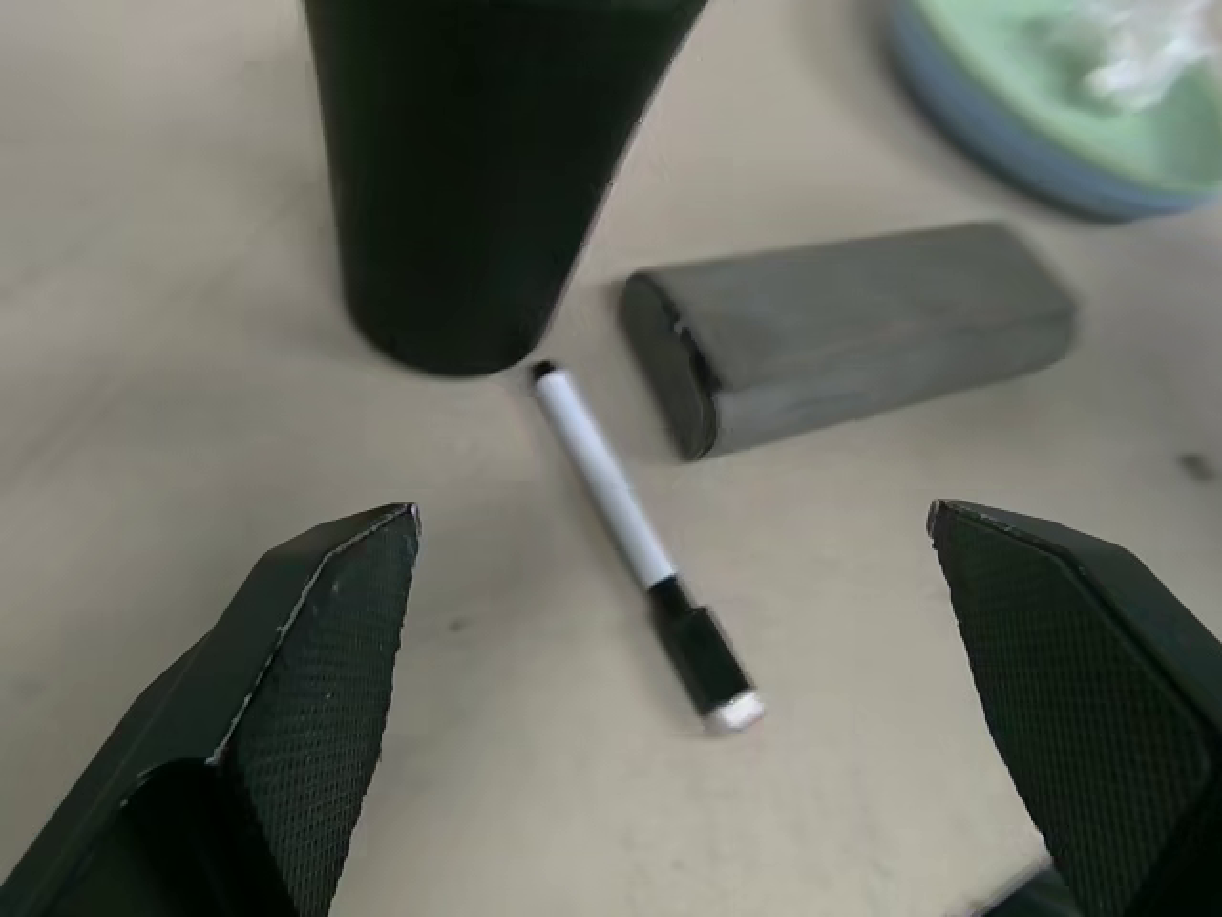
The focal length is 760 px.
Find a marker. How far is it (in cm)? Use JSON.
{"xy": [722, 696], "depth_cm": 17.7}
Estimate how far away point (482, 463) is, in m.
0.208
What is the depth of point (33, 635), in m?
0.155
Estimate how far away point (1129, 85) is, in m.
0.370
